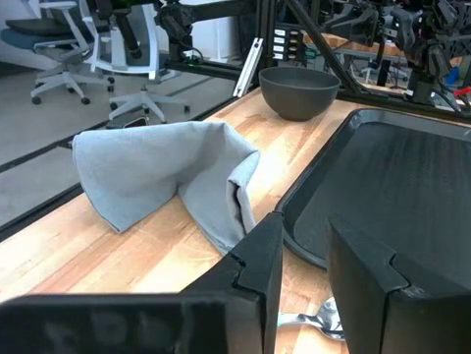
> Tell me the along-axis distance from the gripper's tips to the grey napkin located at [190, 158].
0.211m
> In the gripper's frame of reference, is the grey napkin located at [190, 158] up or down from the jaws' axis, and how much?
down 0.041m
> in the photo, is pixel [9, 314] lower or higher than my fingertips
lower
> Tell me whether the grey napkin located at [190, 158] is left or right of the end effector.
left
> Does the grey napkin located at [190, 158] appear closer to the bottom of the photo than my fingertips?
no
